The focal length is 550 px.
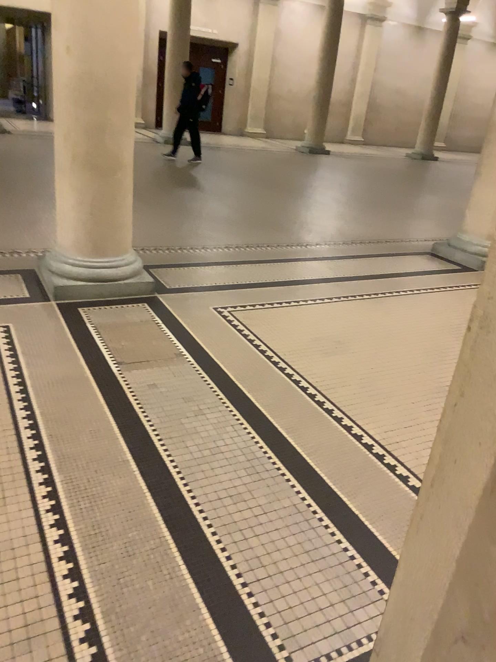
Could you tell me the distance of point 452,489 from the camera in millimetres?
897

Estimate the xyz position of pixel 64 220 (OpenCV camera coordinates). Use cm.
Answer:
(-129, -74, 389)

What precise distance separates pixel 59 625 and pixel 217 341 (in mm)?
2082

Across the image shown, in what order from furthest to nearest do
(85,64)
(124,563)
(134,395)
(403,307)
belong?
1. (403,307)
2. (85,64)
3. (134,395)
4. (124,563)

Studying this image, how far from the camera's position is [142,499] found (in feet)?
6.94

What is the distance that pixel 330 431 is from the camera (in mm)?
2703

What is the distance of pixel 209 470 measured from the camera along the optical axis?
2.33 metres

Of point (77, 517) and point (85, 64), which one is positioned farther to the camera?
point (85, 64)

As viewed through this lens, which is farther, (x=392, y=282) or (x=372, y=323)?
(x=392, y=282)

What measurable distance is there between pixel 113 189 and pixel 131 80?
71 cm

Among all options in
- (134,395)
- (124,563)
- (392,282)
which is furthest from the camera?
(392,282)

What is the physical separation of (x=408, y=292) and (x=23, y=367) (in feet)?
10.5

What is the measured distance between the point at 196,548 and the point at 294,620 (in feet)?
1.36

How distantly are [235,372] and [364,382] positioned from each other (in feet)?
2.47

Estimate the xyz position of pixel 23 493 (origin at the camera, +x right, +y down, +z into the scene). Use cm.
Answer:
(-84, 64, 206)

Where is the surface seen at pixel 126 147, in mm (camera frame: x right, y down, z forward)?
(-823, -1204, 3758)

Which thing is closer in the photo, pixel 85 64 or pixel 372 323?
pixel 85 64

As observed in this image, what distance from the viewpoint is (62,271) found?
3.89 metres

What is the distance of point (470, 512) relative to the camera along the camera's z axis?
711 millimetres

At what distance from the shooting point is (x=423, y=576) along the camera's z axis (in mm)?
976

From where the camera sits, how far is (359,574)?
1889 millimetres

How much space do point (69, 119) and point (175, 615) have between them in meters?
3.06

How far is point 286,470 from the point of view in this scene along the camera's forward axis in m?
2.38
